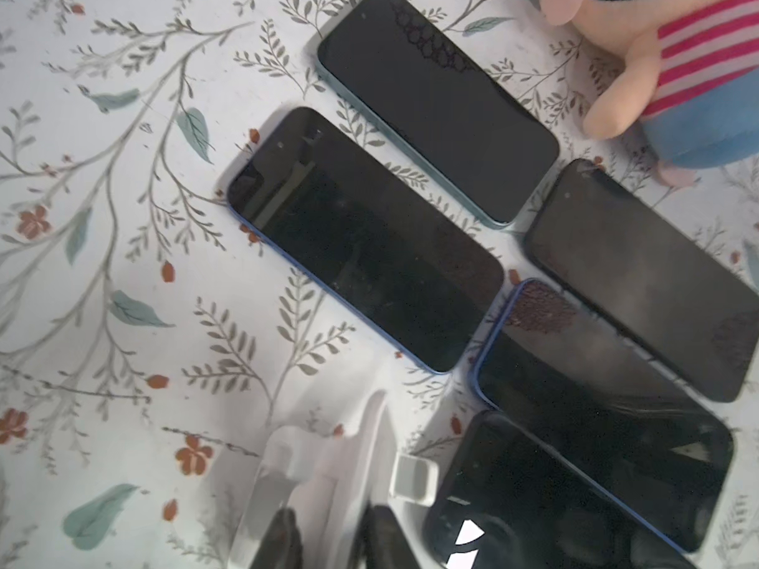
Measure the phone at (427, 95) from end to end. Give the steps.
Physical size ≈ 14.5 cm
Edges: (342, 19), (533, 191)
Size in the image = √((533 - 342)² + (191 - 19)²) = 257 px
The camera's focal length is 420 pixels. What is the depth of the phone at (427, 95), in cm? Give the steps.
Depth = focal length · physical size / size in the image = 420 · 14.5 / 257 = 23.7 cm
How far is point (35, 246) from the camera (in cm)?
20.4
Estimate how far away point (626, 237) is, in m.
0.24
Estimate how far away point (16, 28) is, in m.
0.23
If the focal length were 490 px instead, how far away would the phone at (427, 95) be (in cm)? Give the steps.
Depth = focal length · physical size / size in the image = 490 · 14.5 / 257 = 27.6 cm
